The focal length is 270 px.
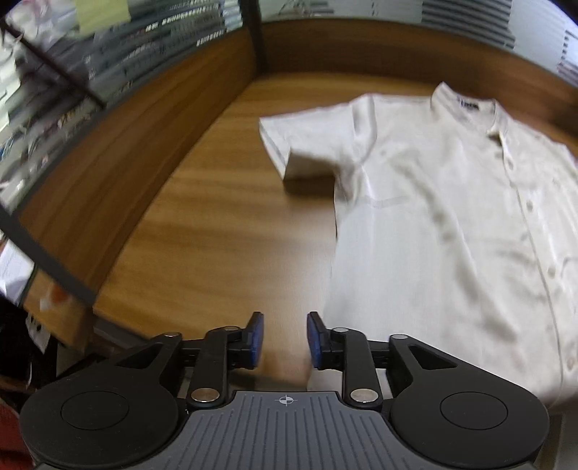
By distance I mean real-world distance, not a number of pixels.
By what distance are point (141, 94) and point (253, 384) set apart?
0.927ft

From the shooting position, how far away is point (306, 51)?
0.417m

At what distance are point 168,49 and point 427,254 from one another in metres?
0.359

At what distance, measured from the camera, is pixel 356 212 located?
217mm

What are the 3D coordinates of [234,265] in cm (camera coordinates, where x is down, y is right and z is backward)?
(1.0, -4.0, -21.2)

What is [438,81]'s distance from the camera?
38.1 cm

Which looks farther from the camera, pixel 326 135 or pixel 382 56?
pixel 382 56

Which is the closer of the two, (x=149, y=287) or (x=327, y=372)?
(x=327, y=372)

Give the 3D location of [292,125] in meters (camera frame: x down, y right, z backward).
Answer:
(-0.163, 0.009, -0.321)

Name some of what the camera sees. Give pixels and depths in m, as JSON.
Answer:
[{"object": "wooden partition", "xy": [137, 145], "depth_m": 0.228}, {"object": "white short-sleeved button shirt", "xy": [444, 224], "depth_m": 0.209}, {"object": "wooden table", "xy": [224, 231], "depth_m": 0.234}]

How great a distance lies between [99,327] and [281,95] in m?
0.407

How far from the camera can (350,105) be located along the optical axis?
0.338m

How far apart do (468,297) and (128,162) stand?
12.59 inches

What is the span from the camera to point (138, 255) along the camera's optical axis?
0.226 meters

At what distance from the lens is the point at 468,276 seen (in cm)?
17.9

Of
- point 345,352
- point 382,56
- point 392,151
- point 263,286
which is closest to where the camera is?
point 345,352

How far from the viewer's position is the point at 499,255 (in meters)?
0.185

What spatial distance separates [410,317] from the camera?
17.0 centimetres
